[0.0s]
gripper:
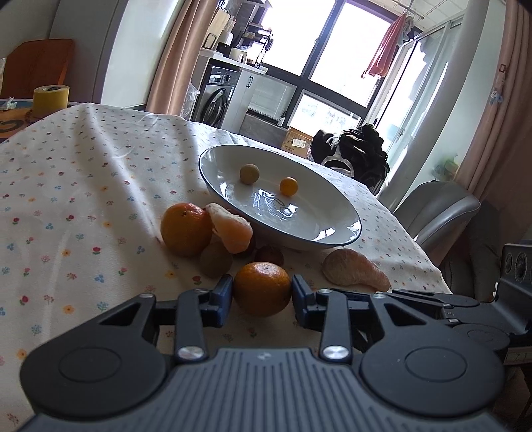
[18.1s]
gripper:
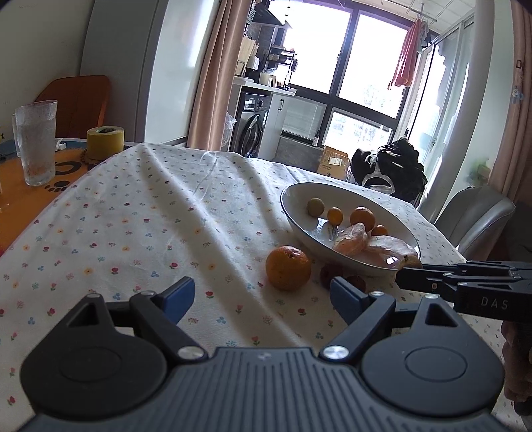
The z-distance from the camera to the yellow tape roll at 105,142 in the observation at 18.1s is 14.8 inches.
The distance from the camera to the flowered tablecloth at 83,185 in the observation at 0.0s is 8.0 inches.
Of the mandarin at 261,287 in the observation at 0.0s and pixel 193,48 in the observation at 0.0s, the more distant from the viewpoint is pixel 193,48 in the observation at 0.0s.
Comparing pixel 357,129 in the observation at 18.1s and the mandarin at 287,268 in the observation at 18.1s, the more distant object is pixel 357,129 in the observation at 18.1s.
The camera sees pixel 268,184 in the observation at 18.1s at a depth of 17.2 inches.
